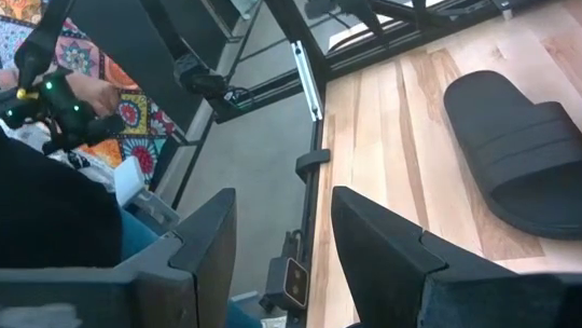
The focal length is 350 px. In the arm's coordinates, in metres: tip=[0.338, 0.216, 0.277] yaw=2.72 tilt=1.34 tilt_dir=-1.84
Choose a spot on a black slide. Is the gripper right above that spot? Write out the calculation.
Black slide: pixel (529, 154)
Where the gripper would land: below the picture
Error right in the picture ~ 0.145 m
Error up in the picture ~ 0.175 m
Picture right, in the arm's axes = (cos(yaw), sin(yaw)) = (cos(2.72), sin(2.72)) = (-0.912, 0.409)
Picture up, in the arm's axes = (-sin(yaw), cos(yaw)) = (-0.409, -0.912)
Move = error right * picture right + error up * picture up = 0.145 * (-0.912, 0.409) + 0.175 * (-0.409, -0.912) = (-0.204, -0.100) m
Goal = tip + move = (0.338, 0.216) + (-0.204, -0.100) = (0.134, 0.116) m
Length of the move = sqrt((-0.204)**2 + (-0.100)**2) = 0.227 m
Lined up (within 0.02 m)? 0.227 >= 0.02, so no
